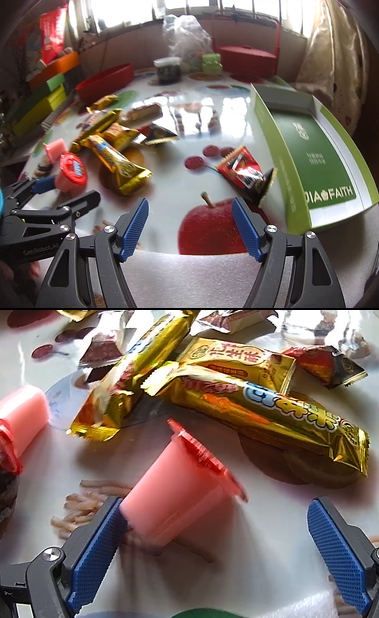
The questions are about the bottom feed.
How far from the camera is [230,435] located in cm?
14.8

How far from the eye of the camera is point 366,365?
0.580 ft

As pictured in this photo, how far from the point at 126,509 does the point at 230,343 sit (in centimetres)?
11.9

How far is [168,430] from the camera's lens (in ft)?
0.491

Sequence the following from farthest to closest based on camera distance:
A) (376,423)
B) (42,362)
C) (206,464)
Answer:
(42,362) → (376,423) → (206,464)

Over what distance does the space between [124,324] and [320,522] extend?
0.643ft

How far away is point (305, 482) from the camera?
5.24 inches

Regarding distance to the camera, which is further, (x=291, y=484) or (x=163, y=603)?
(x=291, y=484)

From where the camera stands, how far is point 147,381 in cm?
14.2

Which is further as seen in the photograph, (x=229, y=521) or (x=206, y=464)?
(x=229, y=521)

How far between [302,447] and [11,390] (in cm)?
21.1

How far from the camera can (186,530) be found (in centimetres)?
12.4

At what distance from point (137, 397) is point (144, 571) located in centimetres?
9.5

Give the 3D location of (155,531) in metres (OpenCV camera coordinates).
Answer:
(-0.014, 0.027, 0.104)

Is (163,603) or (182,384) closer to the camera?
(163,603)

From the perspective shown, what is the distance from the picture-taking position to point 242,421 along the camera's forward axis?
0.138 m

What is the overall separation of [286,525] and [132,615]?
8.5 cm

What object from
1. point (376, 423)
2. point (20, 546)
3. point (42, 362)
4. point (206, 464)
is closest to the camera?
point (206, 464)

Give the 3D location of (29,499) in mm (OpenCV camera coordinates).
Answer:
(-91, 22, 130)

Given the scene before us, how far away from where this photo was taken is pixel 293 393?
0.159 metres

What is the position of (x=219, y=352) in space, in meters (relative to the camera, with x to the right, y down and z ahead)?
(0.018, -0.069, 0.154)

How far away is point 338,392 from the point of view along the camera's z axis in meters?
0.162

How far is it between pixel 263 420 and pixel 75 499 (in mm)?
108
